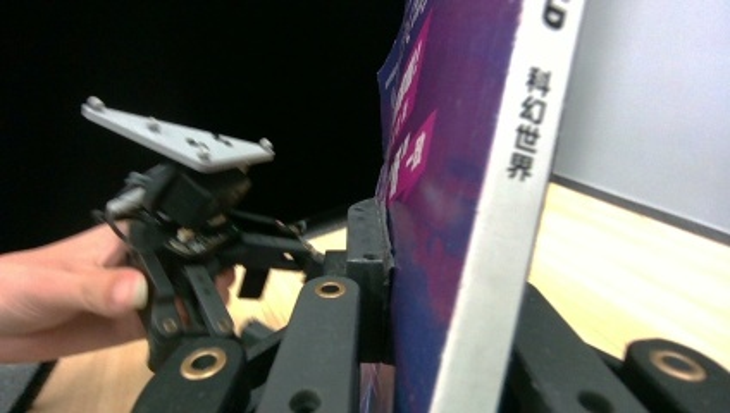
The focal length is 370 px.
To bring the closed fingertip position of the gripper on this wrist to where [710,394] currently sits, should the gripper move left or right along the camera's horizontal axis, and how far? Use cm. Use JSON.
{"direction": "right", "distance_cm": 3.9}

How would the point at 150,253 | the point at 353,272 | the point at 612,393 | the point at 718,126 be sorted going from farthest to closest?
the point at 718,126 > the point at 150,253 > the point at 353,272 > the point at 612,393

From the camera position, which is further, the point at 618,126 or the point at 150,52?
the point at 618,126

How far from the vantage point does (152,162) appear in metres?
1.111

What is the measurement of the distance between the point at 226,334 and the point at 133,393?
0.606 feet

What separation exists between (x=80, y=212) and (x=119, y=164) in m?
0.185

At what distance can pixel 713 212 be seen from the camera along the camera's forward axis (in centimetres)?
118.8

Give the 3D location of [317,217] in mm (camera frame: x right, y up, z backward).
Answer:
(-182, -41, -1503)

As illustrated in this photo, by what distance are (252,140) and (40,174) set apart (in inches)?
22.59

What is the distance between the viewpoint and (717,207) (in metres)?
1.176

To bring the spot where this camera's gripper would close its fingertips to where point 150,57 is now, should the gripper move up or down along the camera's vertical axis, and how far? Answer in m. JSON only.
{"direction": "up", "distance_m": 0.415}

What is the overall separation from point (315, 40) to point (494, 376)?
50.78 inches

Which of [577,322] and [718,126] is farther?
[718,126]

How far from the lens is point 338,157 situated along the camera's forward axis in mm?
1427

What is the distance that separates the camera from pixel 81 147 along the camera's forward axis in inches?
40.02

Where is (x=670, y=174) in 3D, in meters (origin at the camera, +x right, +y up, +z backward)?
(1.047, 0.112, -1.260)

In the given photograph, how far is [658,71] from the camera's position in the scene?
1207 mm

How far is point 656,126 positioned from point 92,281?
1.590 meters

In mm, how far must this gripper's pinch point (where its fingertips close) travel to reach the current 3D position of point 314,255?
148

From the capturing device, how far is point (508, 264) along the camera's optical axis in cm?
4.5

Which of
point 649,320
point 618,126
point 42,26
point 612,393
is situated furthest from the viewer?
point 618,126

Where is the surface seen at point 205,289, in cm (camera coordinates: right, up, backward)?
(-7.8, -4.1, -18.5)

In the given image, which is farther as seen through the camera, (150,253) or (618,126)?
(618,126)

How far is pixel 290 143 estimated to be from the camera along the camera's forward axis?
1.311 metres

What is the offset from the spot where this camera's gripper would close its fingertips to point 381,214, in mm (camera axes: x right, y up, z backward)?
(-3, 6, -4)

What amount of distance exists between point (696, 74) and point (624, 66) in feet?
0.692

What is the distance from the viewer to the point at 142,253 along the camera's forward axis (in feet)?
0.626
